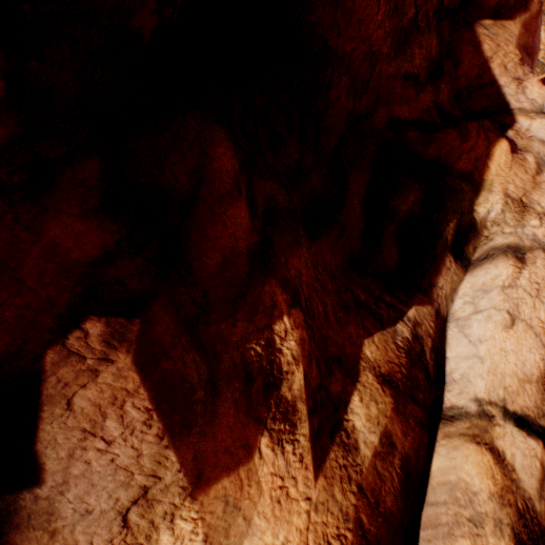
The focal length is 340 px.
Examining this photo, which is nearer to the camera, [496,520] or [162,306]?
[162,306]

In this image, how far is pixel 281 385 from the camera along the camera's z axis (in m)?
2.98

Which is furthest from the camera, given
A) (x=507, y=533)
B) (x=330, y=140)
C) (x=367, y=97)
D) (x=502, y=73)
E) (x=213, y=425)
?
(x=502, y=73)

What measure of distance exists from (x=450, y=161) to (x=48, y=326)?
5624 millimetres

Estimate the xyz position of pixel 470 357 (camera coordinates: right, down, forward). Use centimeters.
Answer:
(251, 107, 412)

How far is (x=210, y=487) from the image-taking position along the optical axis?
104 inches

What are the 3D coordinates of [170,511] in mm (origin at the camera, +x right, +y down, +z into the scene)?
(-749, 1786, 2538)

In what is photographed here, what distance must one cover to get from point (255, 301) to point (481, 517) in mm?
3027

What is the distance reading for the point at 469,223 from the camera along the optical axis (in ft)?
15.6

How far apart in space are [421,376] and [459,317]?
1.27m

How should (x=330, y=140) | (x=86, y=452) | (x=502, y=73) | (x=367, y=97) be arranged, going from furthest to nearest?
(x=502, y=73), (x=367, y=97), (x=330, y=140), (x=86, y=452)

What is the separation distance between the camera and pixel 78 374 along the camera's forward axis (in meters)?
2.29

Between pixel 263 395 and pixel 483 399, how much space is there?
8.68 ft

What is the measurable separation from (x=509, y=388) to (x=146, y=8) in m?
5.42

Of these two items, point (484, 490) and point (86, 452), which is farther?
point (484, 490)

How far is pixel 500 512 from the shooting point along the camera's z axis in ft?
10.5

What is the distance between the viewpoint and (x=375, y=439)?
3.19m

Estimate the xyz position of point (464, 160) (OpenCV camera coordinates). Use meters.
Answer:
(3.09, -1.80, 5.27)

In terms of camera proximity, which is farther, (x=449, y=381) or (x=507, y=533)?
(x=449, y=381)

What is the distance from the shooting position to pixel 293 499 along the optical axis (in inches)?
111

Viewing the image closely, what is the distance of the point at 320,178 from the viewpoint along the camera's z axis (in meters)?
4.74

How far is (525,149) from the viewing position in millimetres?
5466

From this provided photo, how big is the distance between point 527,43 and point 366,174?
5.96m
